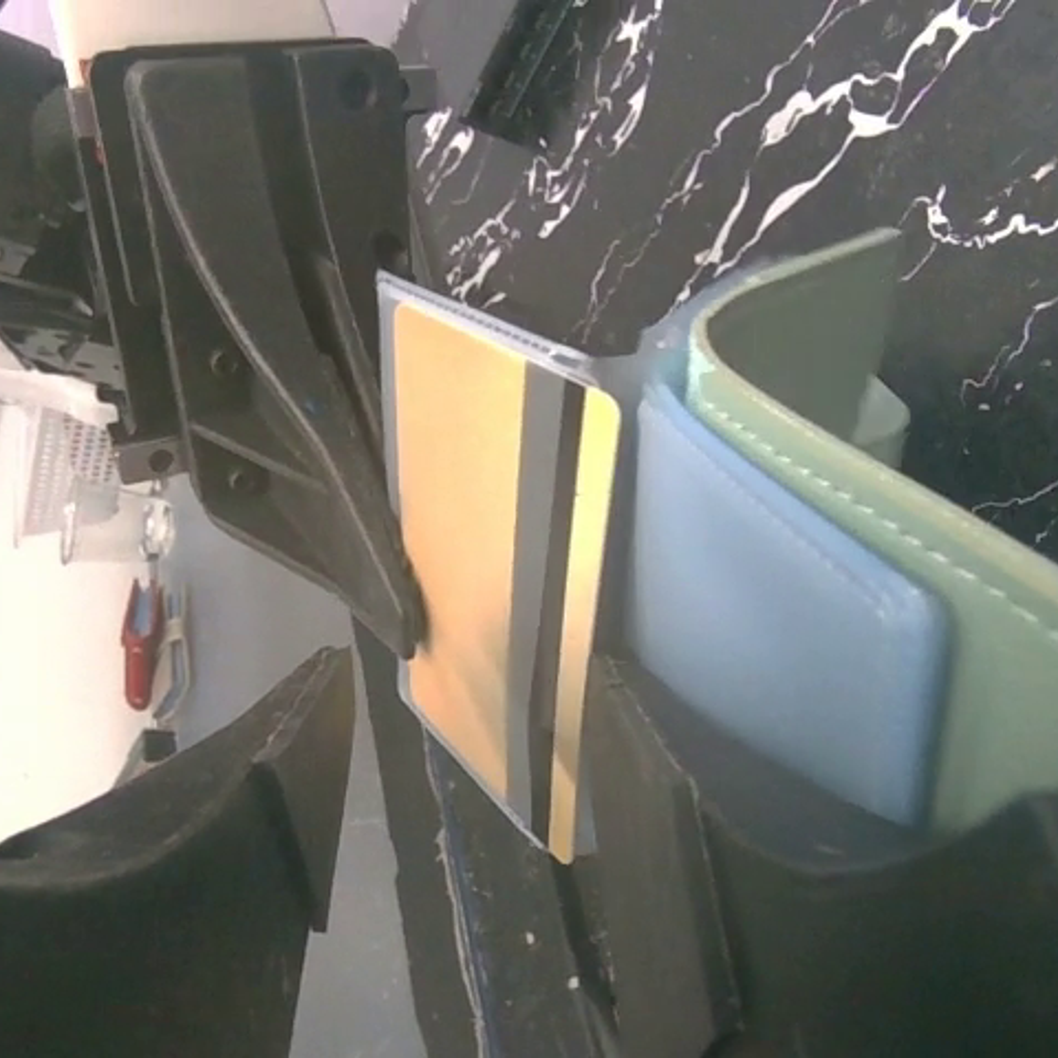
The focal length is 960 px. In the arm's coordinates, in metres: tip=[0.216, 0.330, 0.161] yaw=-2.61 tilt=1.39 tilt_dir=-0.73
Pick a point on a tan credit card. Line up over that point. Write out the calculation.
Tan credit card: at (501, 419)
Going straight down, the gripper lands at: (513, 662)
Offset right in the picture ≈ 0.021 m
Offset up in the picture ≈ 0.030 m
Picture right, in the arm's axes = (cos(yaw), sin(yaw)) = (cos(-2.61), sin(-2.61)) = (-0.862, -0.507)
Picture up, in the arm's axes = (-sin(yaw), cos(yaw)) = (0.507, -0.862)
Move = offset right × picture right + offset up × picture up = 0.021 × (-0.862, -0.507) + 0.030 × (0.507, -0.862) = (-0.003, -0.037) m
New position = tip + move = (0.216, 0.330) + (-0.003, -0.037) = (0.213, 0.293) m
Distance to move = √((-0.003)² + (-0.037)²) = 0.037 m
Lined up before the move (within 0.02 m)? 0.037 ≥ 0.02, so no
